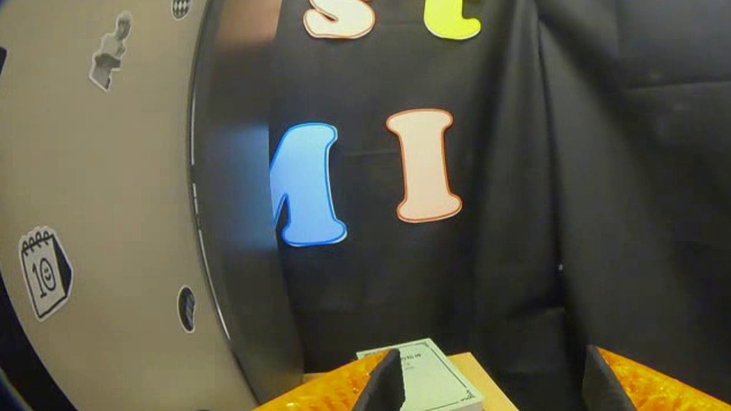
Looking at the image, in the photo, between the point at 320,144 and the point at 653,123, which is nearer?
the point at 653,123

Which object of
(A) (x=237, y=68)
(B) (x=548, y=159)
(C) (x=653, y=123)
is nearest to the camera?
(A) (x=237, y=68)

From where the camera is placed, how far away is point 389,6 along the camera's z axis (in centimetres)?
78.8

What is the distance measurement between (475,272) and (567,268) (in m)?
0.218

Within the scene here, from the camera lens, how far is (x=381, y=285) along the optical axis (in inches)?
31.79

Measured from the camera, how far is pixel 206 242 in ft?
1.030

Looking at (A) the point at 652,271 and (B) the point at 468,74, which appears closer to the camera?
(A) the point at 652,271

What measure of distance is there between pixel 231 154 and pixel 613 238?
69.2 cm

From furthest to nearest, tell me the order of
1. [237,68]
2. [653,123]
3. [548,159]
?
[548,159] > [653,123] > [237,68]

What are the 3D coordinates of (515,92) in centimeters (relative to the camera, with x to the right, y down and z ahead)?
(33.9, -30.9, 77.7)

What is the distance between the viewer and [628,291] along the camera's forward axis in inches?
22.73

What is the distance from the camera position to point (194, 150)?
0.303 m

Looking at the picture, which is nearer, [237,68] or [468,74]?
[237,68]

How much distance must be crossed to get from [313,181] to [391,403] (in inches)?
26.16

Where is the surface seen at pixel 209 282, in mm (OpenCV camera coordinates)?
(-152, 79, 320)

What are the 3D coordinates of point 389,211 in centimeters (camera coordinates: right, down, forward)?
(5.1, 1.6, 80.0)

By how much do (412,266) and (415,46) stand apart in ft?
1.916

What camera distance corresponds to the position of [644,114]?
0.534 m

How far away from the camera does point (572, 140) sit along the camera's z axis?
68.1 centimetres

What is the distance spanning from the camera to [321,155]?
2.526 ft

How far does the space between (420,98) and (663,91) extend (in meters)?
0.527

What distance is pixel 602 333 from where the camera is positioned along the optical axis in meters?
0.628

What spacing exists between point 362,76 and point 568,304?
0.763 m
